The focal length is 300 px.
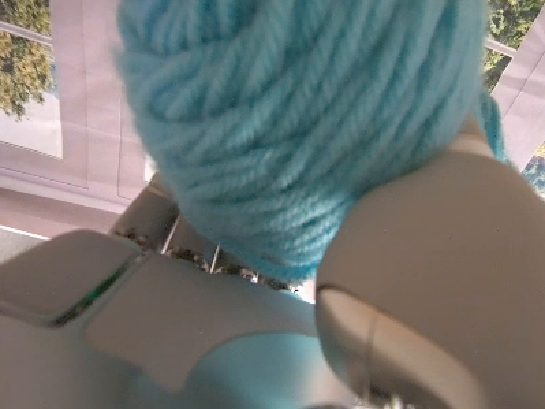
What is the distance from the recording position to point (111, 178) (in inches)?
23.97

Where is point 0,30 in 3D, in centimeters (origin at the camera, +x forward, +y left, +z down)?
(46.6, 41.6, -24.6)

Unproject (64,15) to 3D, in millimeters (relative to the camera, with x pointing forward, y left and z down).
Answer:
(457, 312, -263)

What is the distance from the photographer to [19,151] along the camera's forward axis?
57.8cm

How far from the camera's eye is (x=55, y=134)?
561 mm

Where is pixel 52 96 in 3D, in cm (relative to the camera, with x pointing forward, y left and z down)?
(52.4, 37.8, -17.2)

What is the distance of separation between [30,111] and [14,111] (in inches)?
1.12

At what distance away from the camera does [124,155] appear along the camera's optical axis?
22.93 inches

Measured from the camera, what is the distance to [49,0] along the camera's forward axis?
448mm

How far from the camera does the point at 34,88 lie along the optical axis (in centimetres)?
51.6

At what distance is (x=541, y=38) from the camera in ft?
1.602

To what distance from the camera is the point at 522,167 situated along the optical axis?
602mm

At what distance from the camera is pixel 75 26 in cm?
46.6

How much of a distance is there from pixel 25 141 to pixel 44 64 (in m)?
0.153
